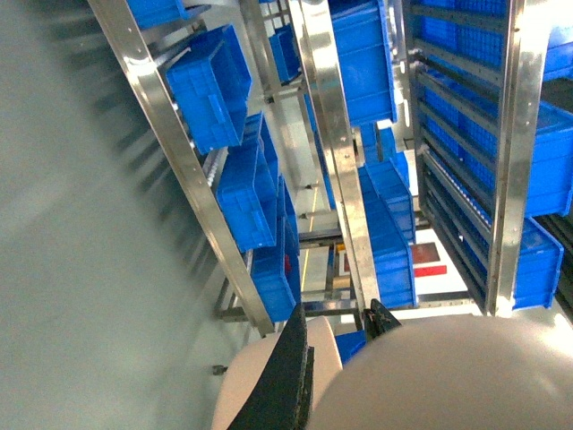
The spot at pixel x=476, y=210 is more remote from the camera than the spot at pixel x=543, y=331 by 148.2 cm.
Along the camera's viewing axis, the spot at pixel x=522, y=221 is 126.0 cm out.
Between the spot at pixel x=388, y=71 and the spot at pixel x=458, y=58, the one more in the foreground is the spot at pixel x=388, y=71.
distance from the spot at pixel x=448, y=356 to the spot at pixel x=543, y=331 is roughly 1.9 cm
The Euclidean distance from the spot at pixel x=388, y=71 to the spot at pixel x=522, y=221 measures 70.8 cm.
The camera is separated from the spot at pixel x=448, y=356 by 6.9 cm.
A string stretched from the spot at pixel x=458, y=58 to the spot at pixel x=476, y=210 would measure 62.4 cm.
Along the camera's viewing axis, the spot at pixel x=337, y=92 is 87.9 cm out.
